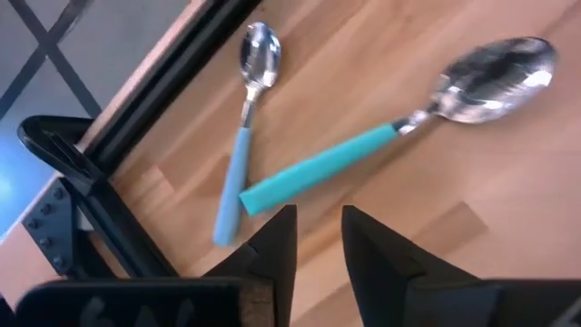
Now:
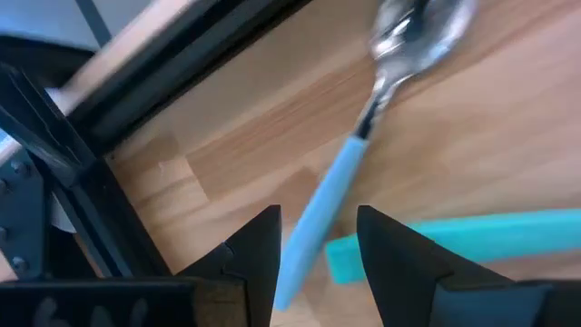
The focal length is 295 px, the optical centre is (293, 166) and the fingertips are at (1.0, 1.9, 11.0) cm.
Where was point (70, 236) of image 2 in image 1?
[86, 235]
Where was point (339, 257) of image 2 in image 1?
[246, 198]
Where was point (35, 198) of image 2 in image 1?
[67, 213]
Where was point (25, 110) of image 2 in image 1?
[58, 152]
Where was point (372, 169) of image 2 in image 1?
[258, 144]
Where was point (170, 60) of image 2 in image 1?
[138, 106]
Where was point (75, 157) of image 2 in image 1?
[89, 174]
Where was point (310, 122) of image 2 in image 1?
[220, 125]
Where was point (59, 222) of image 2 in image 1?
[82, 225]
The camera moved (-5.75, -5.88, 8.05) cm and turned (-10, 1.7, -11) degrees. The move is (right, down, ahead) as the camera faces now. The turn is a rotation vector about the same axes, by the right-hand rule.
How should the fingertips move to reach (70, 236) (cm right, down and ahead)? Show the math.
Match in image 1: (86, 235)
Lens distortion: small
Without the rotation = (86, 235) rotated by (10, -1.7, 11) degrees = (71, 142)
Shift in y = 142 - 236 = -94 px
Pixels from centre = 142 - 166 = -24 px
Depth = (focal length · move down - pixels from centre · move ahead) / shift = (295 · (-5.88) - (-24) · 8.05) / (-94) = (-1734.6 - (-193.2)) / (-94) = -1541.4 / (-94) = 16.4 cm
Right of the camera ≈ -12.6 cm
Down from the camera ≈ 3.9 cm
Offset = (right, down, depth) - fingertips = (-12.6, 3.9, 16.4) - (1.0, 1.9, 11.0) = (-13.6, 2.0, 5.4) cm
If I closed now, would that point be between the fingertips? no
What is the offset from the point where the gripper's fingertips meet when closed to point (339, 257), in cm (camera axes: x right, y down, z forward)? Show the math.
Match in image 1: (246, 198)
Lens distortion: small
Without the rotation = (246, 198) rotated by (10, -1.7, 11) degrees = (237, 136)
Shift in y = 136 - 257 = -121 px
Pixels from centre = 136 - 166 = -30 px
Depth = (focal length · move down - pixels from centre · move ahead) / shift = (295 · (-5.88) - (-30) · 8.05) / (-121) = (-1734.6 - (-241.5)) / (-121) = -1493.1 / (-121) = 12.3 cm
Right of the camera = (x - centre x) · depth / focal length = (339 - 293) · 12.3 / 295 = 1.9 cm
Down from the camera = (y - centre y) · depth / focal length = (257 - 166) · 12.3 / 295 = 3.8 cm
Offset = (right, down, depth) - fingertips = (1.9, 3.8, 12.3) - (1.0, 1.9, 11.0) = (0.9, 1.9, 1.3) cm
If I closed now, would that point be between the fingertips? no
